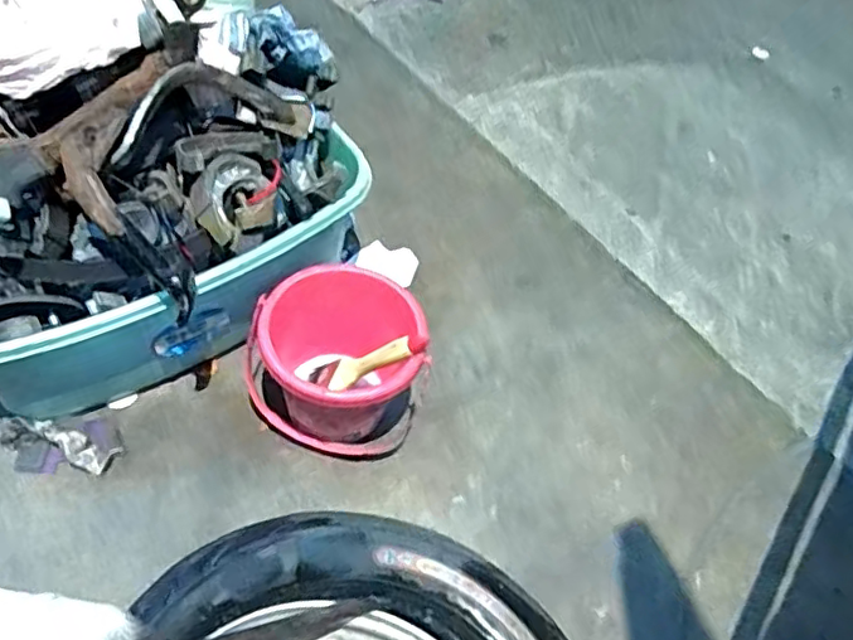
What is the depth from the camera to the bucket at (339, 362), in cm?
67.9
